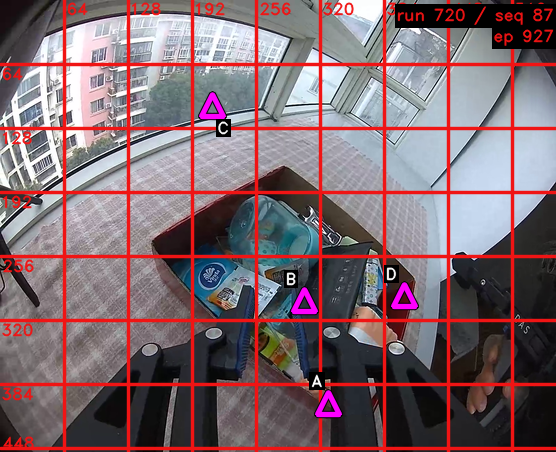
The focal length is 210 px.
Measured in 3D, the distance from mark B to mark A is 5.7 inches.
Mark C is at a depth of 18.8 inches.
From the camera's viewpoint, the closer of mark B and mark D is mark B.
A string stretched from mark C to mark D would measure 24.2 inches.
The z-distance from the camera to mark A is 6.1 inches.
